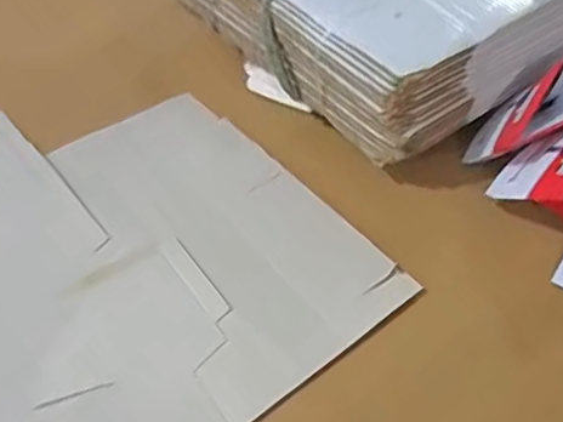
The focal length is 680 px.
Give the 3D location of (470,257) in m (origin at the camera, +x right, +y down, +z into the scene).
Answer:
(0.182, 0.045, 0.643)

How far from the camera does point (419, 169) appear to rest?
2.406 feet

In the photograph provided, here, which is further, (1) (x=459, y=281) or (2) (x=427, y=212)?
(2) (x=427, y=212)

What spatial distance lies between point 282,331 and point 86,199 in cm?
26.6

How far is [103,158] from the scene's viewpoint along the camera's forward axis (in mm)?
779

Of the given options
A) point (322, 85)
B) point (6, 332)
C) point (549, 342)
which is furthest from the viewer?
point (322, 85)

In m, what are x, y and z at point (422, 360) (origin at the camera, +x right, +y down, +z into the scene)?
(0.119, 0.125, 0.570)

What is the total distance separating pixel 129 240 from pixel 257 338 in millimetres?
171

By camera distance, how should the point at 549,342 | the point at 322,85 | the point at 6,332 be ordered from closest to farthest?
the point at 549,342 → the point at 6,332 → the point at 322,85

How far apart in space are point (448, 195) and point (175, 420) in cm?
34.5

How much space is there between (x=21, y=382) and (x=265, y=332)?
0.642 ft

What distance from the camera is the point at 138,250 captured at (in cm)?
67.3

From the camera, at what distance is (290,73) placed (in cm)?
76.6

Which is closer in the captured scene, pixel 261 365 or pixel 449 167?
pixel 261 365

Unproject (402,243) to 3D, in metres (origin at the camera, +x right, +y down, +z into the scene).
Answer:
(0.120, 0.032, 0.666)

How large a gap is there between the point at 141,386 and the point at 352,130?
0.32 metres

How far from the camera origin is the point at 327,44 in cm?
67.0

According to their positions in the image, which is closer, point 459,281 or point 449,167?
point 459,281

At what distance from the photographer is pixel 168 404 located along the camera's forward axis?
56.5 centimetres

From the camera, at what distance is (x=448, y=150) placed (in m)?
0.75

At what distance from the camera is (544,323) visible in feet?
1.91

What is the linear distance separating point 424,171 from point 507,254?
0.14m

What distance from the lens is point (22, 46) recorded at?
1.23m
